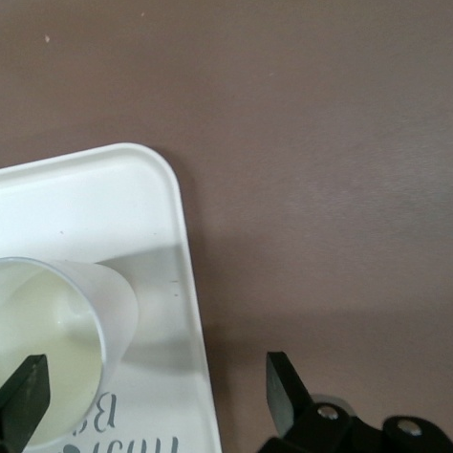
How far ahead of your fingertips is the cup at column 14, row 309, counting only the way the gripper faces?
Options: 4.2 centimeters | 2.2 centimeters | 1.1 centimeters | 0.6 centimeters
4.2 centimeters
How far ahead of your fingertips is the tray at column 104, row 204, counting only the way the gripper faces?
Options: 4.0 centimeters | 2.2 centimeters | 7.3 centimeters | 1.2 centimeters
7.3 centimeters
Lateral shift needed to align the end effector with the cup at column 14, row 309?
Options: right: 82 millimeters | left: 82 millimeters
left: 82 millimeters
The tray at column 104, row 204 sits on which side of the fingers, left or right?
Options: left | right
left
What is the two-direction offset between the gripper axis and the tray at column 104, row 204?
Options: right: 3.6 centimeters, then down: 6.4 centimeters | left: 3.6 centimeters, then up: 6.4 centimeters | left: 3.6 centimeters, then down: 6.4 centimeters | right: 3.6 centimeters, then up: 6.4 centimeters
left: 3.6 centimeters, then up: 6.4 centimeters
